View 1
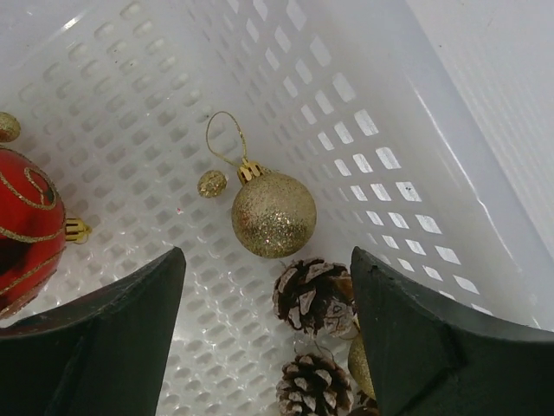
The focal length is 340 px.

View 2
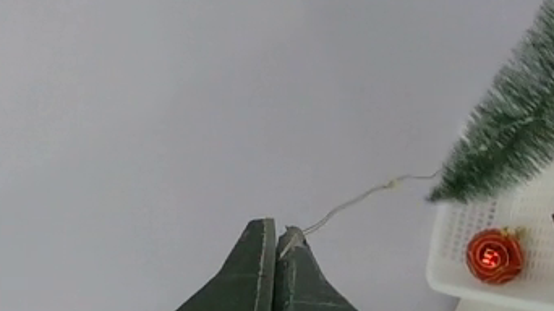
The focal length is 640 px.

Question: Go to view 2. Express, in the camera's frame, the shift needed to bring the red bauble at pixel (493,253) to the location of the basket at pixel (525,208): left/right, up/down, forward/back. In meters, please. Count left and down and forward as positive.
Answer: (-0.064, -0.058, 0.048)

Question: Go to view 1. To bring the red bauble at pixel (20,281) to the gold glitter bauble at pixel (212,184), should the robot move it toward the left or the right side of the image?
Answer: right

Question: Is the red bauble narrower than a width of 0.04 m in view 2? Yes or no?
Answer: No

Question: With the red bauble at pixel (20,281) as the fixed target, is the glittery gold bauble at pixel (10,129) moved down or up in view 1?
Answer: down

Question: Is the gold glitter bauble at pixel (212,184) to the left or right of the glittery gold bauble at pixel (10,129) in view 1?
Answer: right

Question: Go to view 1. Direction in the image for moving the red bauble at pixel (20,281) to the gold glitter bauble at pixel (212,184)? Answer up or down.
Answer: up

